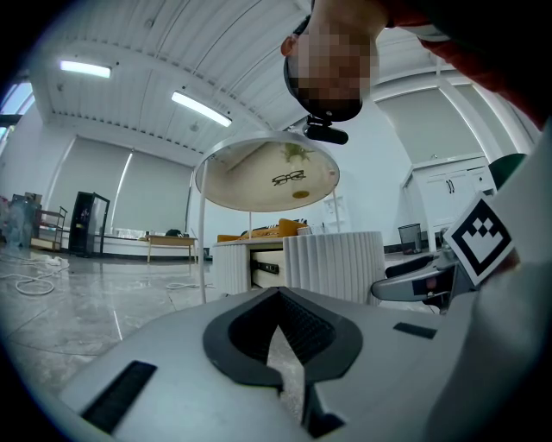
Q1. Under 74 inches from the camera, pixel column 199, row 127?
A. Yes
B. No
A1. B

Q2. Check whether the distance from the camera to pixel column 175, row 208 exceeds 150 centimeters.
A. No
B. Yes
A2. B

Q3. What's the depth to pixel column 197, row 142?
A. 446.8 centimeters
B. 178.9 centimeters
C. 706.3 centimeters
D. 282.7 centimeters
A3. D

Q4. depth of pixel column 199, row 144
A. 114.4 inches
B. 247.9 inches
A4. A

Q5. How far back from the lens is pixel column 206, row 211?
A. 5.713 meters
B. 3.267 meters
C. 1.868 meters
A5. B

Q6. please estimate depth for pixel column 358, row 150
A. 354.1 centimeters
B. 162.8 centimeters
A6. B

